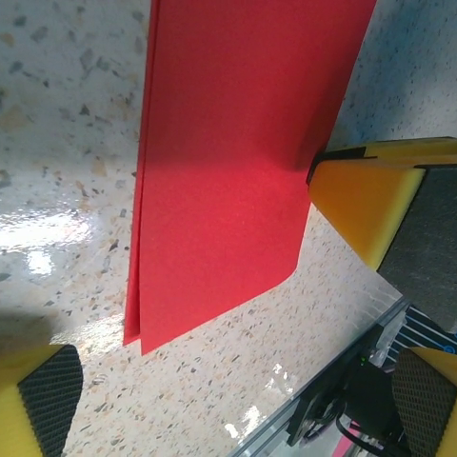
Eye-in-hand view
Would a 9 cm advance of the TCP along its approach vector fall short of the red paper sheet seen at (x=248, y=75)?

No

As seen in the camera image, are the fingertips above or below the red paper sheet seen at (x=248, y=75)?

Below

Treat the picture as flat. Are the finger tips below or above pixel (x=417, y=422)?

Above

